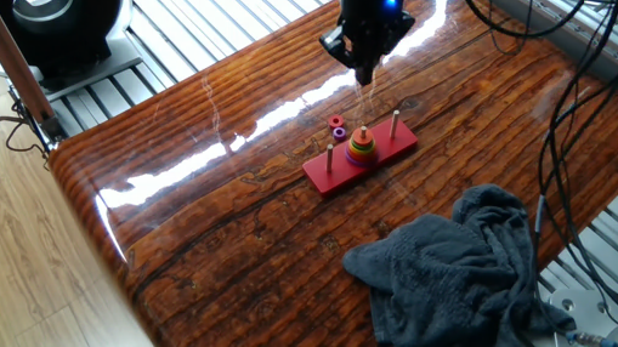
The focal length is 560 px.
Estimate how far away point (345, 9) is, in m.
0.63
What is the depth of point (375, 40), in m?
0.68
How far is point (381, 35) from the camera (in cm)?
67.1
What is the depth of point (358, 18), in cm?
64.0
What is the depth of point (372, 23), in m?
0.66
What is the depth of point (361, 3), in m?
0.61
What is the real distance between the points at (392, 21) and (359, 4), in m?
0.07
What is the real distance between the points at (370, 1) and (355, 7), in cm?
2.2
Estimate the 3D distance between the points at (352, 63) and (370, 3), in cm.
10.0
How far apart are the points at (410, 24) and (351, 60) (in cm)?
8.6
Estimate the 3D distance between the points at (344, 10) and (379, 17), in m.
0.04
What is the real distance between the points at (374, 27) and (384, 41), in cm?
2.7
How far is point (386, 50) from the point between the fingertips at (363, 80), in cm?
5.9
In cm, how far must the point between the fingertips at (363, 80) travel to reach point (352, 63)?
6.0
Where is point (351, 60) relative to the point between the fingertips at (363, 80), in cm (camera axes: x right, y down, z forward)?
-1.7, -2.0, -6.1
